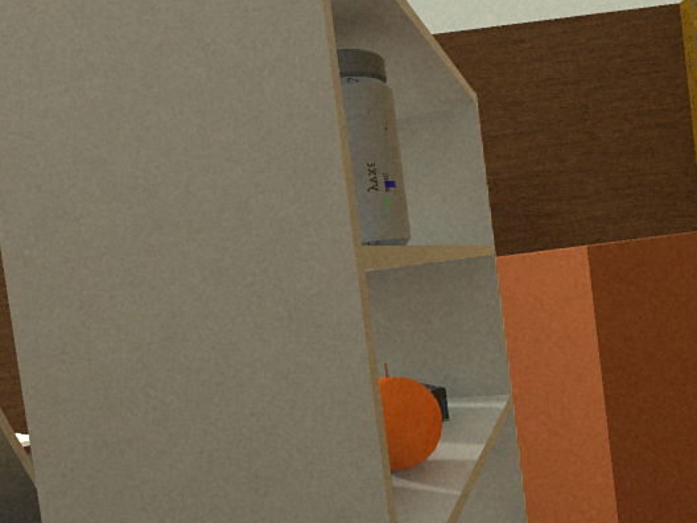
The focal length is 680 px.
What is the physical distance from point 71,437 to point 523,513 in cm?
47.6

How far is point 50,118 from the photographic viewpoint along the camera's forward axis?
0.303 metres

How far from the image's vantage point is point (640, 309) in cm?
196.3

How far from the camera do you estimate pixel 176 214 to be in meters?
0.284

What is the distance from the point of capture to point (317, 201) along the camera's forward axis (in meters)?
0.263

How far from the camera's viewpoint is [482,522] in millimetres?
657

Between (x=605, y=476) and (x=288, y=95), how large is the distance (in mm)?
1961

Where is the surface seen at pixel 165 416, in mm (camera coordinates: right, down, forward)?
(-78, 66, 288)

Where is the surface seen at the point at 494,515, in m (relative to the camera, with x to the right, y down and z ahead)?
(0.142, 0.247, 0.653)

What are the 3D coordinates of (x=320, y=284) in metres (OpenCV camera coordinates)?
(-0.011, 0.009, 0.264)

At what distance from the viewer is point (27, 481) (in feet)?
2.049

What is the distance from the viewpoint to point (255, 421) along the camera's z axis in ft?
0.900

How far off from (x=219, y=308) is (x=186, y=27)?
11.4cm

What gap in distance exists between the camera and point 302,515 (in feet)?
0.881

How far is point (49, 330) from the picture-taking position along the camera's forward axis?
0.307m
